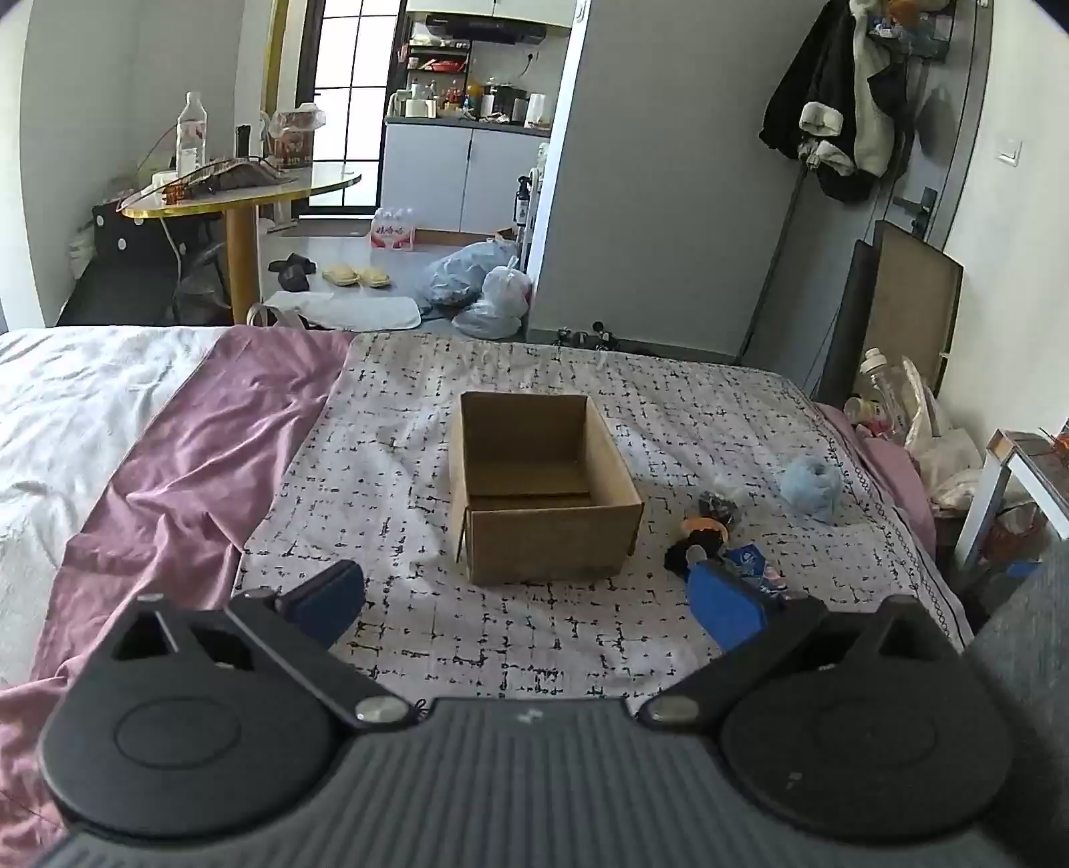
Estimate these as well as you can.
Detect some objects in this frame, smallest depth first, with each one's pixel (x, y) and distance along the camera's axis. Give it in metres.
1. cardboard box: [542, 489], 0.594 m
2. light blue cloth: [812, 485], 0.621 m
3. clear plastic bottle: [192, 123], 0.705 m
4. clear plastic bottle: [874, 366], 0.903 m
5. round wooden table: [248, 219], 0.929 m
6. cardboard box: [293, 149], 0.965 m
7. black jacket: [824, 112], 1.029 m
8. fire extinguisher: [522, 199], 1.868 m
9. blue plastic bag: [457, 279], 1.910 m
10. yellow slipper: [343, 275], 2.168 m
11. yellow slipper: [371, 277], 2.184 m

